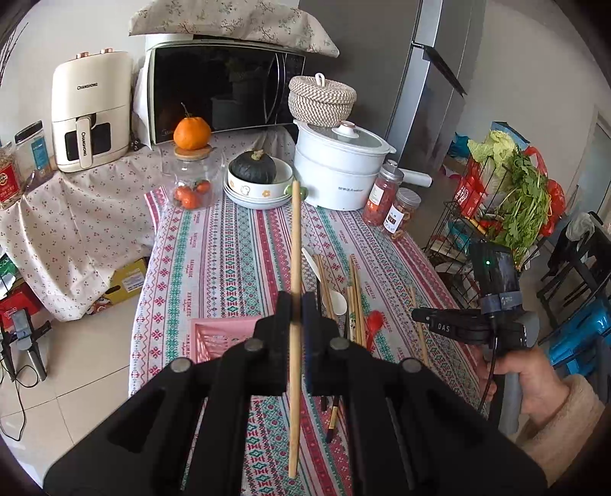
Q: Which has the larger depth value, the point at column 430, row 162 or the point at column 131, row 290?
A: The point at column 430, row 162.
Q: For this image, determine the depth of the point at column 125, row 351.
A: About 0.474 meters.
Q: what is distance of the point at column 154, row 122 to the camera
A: About 0.411 meters.
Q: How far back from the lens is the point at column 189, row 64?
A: About 0.374 meters.
